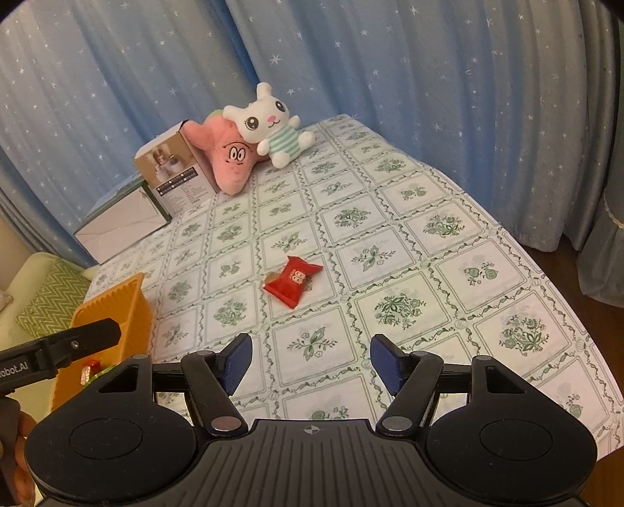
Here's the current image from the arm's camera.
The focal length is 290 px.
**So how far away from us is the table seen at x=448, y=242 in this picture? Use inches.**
The depth is 13.0 in.

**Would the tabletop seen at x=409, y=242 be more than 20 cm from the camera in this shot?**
Yes

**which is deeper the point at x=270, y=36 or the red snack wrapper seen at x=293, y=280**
The point at x=270, y=36 is the farther one.

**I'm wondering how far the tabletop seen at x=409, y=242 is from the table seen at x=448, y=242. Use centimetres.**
5.1 cm

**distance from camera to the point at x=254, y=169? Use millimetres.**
I'd estimate 665 mm.

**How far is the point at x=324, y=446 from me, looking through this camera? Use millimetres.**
That's 51 mm.

